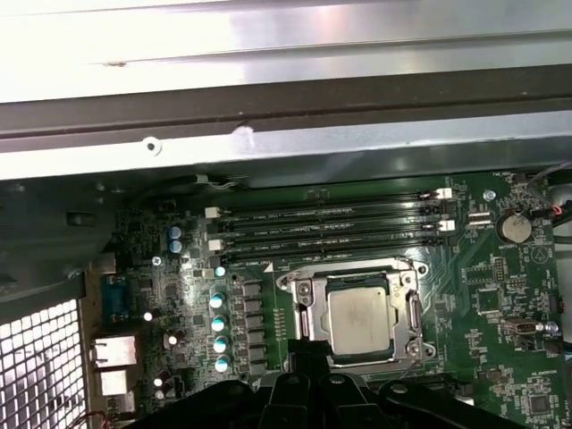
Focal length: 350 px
Which would the camera see as farther away: the green motherboard seen at x=500, y=295 or the spot at pixel x=236, y=137?
The green motherboard seen at x=500, y=295.
Range to the cpu cover seen at x=307, y=308? Report lengths in cm. Round it. Spell it out.
Twenty-three centimetres.
How much distance separates the camera from the spot at pixel x=246, y=246? Report lengths in cm. Round it. Spell it out.
Twenty-three centimetres.
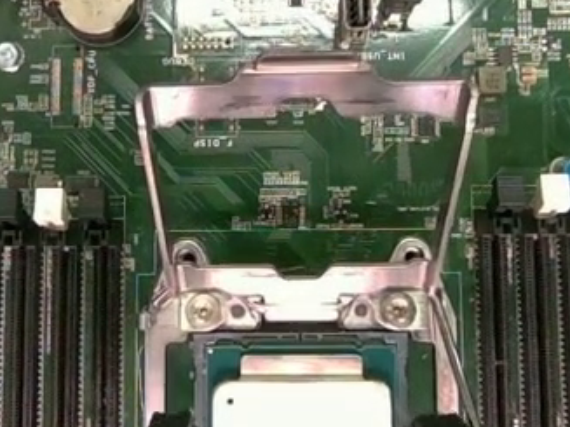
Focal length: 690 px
Range to the spot at pixel x=502, y=399? Report lengths in cm. Round it. Spell it out.
Seventeen centimetres.
How much distance separates the camera from the spot at pixel x=419, y=298? Report lengths in cm. Round it. Spell it out.
Seventeen centimetres.
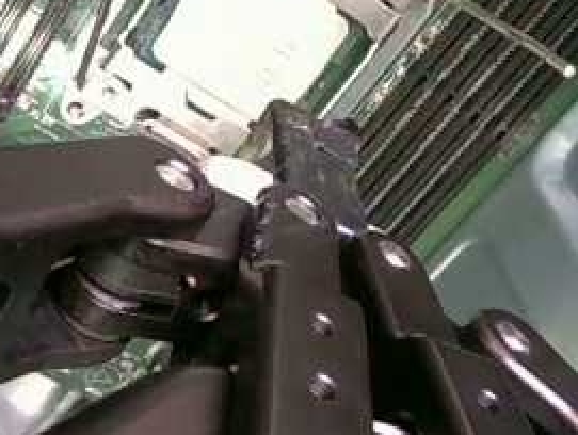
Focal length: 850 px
Range to the cpu seen at x=244, y=22? Report lengths in cm. Round it. Spell it out.
Twenty-two centimetres.
How much distance separates the camera from the spot at pixel x=178, y=267? Report lengths in cm. Round it. Spell it out.
Eleven centimetres.
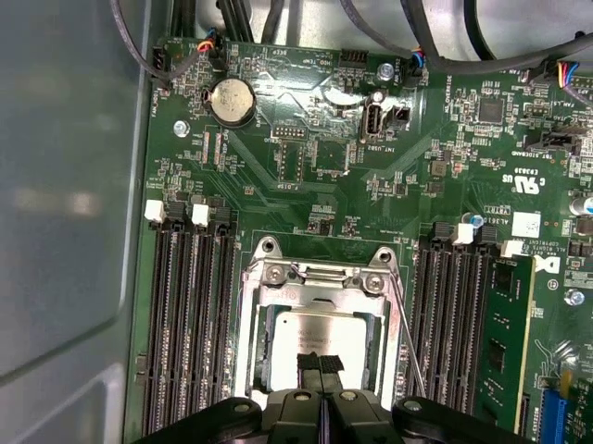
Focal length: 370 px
Range to the cpu seen at x=310, y=331? Report lengths in cm. Round it. Spell it out.
Seventeen centimetres.
How much distance separates the camera from the cover seen at x=320, y=288? Report lengths in cm. Round it. Spell it out.
Seventeen centimetres.
